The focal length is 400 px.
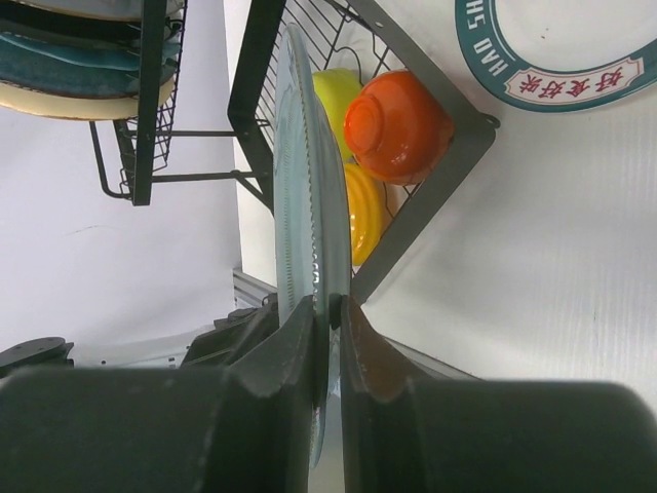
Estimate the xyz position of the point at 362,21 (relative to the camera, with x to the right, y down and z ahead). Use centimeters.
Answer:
(3.1, -21.7, 37.4)

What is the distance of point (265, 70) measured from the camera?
0.637 m

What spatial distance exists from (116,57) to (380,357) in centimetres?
37.1

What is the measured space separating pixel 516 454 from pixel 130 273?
916 mm

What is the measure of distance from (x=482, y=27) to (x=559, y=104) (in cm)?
9.9

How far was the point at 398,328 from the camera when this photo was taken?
48.6 centimetres

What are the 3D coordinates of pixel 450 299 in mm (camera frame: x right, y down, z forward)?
(124, 49, 413)

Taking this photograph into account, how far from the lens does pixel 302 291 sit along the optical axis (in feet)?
0.621

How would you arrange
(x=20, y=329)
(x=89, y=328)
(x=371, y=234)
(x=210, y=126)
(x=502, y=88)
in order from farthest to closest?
(x=210, y=126) → (x=89, y=328) → (x=20, y=329) → (x=371, y=234) → (x=502, y=88)

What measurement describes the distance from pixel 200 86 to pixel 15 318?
58.4 centimetres

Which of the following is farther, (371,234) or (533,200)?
(371,234)

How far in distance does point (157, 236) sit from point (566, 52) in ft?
2.613

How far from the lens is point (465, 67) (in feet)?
1.174

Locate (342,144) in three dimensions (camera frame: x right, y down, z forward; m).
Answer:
(0.014, -0.122, 0.453)

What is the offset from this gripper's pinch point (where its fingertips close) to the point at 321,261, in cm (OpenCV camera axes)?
(-0.1, -1.5, -2.7)

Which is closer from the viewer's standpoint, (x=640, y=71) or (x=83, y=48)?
(x=640, y=71)

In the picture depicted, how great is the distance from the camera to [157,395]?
0.107ft

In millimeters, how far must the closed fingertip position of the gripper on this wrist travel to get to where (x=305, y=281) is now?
39

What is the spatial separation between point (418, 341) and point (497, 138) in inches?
9.35

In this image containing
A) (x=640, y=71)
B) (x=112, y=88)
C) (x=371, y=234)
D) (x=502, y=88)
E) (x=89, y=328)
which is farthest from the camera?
(x=89, y=328)

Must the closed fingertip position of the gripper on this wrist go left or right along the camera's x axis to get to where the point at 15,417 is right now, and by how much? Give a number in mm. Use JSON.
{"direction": "left", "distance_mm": 24}

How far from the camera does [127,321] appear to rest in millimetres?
847

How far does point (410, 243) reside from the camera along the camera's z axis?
1.380ft

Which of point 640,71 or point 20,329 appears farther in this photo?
point 20,329

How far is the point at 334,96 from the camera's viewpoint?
0.434 m

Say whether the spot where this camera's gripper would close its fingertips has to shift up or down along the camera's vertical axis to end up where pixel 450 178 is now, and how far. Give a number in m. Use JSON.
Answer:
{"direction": "up", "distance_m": 0.081}

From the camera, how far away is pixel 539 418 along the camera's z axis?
0.031m
